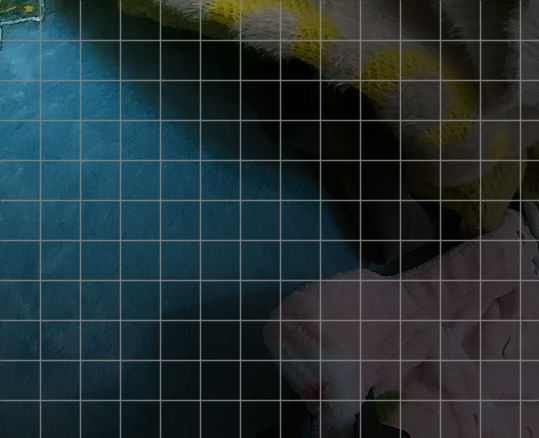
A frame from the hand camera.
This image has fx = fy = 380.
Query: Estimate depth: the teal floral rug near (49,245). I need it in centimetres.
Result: 13.3
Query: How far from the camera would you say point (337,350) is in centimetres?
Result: 11.0
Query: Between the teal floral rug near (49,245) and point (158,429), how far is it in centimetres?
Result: 8.3
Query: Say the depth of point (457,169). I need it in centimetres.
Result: 16.6
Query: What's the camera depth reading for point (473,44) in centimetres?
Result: 13.4
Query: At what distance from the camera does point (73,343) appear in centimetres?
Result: 12.5
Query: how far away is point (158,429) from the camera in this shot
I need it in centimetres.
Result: 12.7
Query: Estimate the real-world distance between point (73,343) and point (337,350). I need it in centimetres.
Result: 9.6
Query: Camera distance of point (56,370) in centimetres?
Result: 11.8
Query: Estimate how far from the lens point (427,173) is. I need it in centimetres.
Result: 18.4
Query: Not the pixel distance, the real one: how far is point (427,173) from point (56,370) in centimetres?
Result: 18.9
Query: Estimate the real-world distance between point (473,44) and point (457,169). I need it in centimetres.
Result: 6.2
